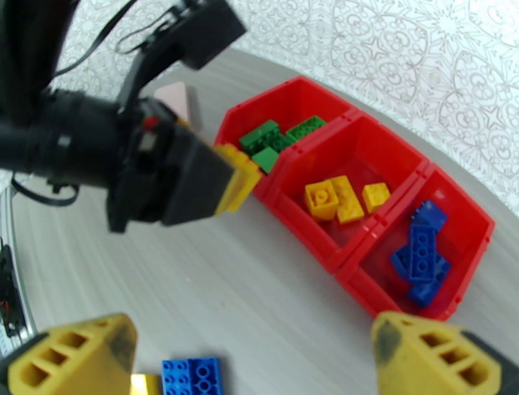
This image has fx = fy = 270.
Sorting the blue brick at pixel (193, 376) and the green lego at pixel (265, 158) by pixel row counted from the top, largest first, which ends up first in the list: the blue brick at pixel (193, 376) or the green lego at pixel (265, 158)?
the blue brick
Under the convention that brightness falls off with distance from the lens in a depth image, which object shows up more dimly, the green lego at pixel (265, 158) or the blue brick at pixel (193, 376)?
the green lego
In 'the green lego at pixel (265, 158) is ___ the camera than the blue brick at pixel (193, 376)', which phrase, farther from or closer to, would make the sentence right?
farther from
